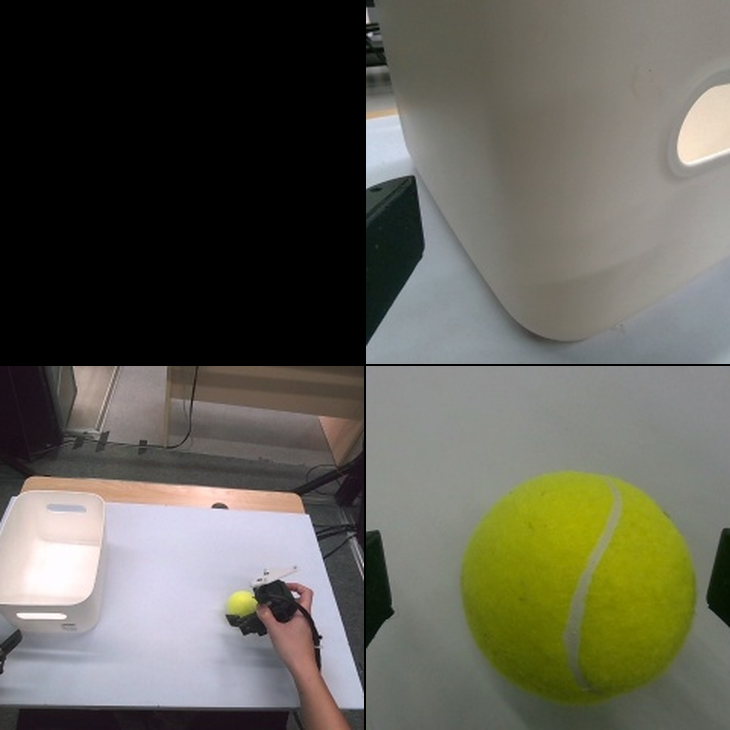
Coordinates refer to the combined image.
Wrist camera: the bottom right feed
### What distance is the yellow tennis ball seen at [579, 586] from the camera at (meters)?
That's 0.070 meters.

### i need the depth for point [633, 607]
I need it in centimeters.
Approximately 7.1 centimeters.

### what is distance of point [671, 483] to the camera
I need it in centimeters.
That's 14.6 centimeters.

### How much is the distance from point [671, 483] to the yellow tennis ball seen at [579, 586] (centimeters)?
Somewhere around 9.6 centimeters.

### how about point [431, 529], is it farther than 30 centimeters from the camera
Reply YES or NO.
NO

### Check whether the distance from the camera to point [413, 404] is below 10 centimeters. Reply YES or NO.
NO

